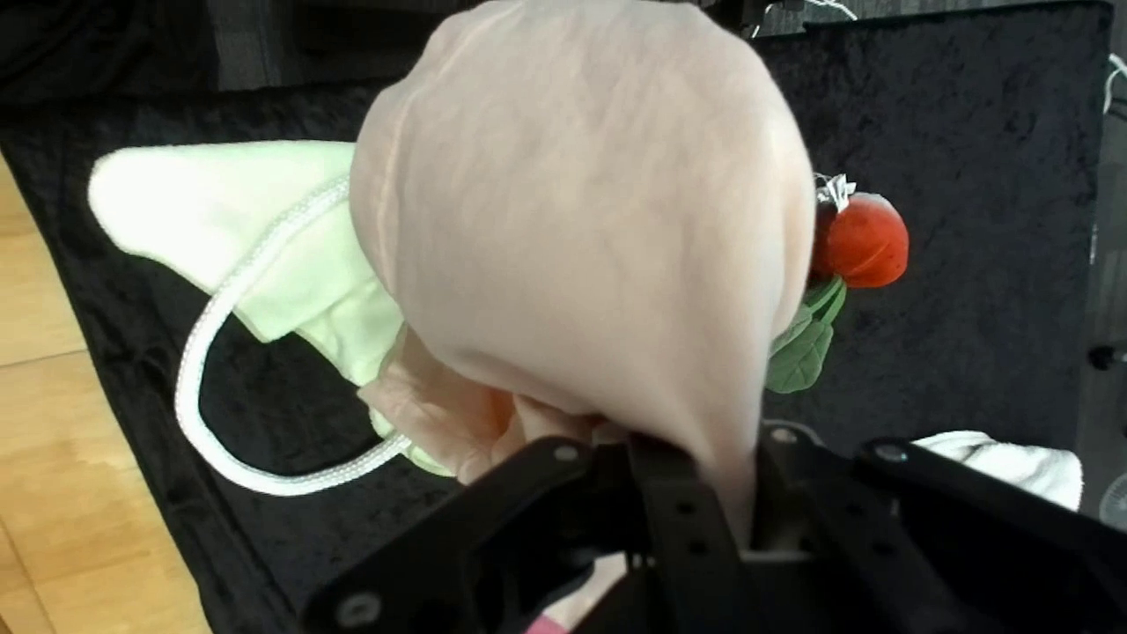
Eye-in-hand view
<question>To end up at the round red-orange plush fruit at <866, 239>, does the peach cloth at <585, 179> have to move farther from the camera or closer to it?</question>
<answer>farther</answer>
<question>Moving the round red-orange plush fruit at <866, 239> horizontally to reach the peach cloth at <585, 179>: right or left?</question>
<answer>left</answer>
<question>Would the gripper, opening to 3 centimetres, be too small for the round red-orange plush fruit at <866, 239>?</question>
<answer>yes</answer>
